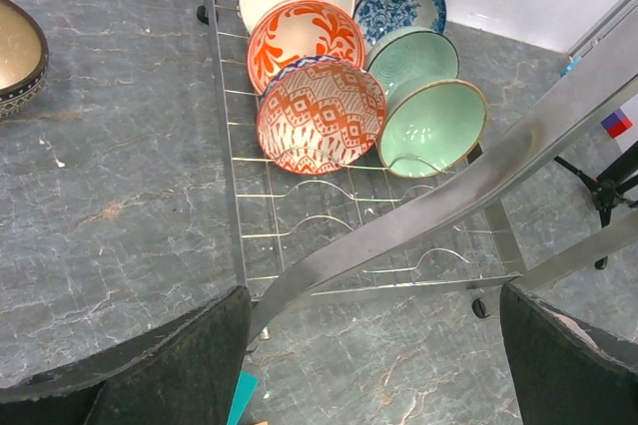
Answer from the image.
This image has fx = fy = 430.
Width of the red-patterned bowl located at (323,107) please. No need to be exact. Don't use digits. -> Twelve centimetres.
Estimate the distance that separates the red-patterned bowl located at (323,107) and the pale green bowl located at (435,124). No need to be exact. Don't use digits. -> Twelve centimetres.
